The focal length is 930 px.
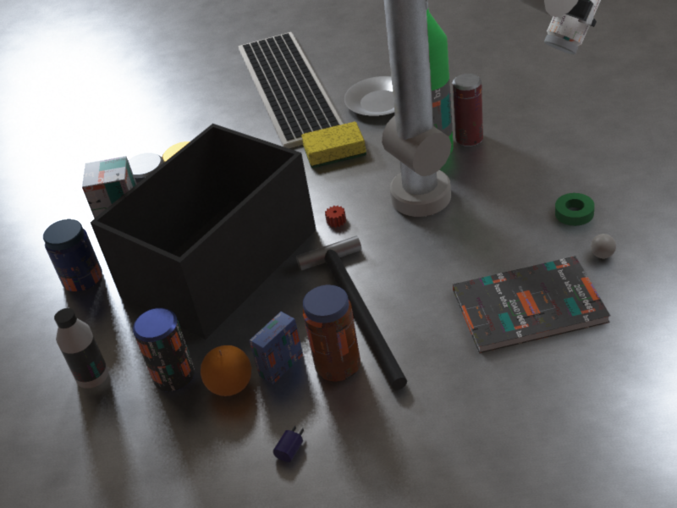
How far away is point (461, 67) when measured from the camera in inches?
78.46

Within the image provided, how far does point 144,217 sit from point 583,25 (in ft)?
2.735

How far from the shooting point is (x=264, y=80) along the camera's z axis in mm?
2026

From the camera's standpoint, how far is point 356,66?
205.1cm

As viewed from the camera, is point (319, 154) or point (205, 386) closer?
point (205, 386)

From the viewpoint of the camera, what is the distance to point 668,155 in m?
1.685

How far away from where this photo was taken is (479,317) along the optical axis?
56.42 inches

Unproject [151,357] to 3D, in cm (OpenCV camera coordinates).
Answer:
(-27.5, 15.2, 136.8)

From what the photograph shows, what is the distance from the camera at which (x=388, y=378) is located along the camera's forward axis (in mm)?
1363

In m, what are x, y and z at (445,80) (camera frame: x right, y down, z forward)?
(0.191, -0.311, 1.665)

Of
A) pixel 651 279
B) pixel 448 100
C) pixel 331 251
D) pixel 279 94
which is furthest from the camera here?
pixel 279 94

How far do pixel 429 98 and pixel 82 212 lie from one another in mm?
713

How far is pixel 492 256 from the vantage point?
1549 millimetres

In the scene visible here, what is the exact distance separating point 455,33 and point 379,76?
0.249 meters

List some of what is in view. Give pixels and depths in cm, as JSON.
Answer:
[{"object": "jar", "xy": [72, 255], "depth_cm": 156.0}, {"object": "bottle", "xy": [79, 350], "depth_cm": 139.5}, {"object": "hammer", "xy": [358, 303], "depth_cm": 147.4}, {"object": "can", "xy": [164, 350], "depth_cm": 135.8}]

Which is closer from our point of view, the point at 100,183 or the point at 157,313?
the point at 157,313

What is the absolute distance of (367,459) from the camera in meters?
1.285

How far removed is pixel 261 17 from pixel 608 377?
1337 mm
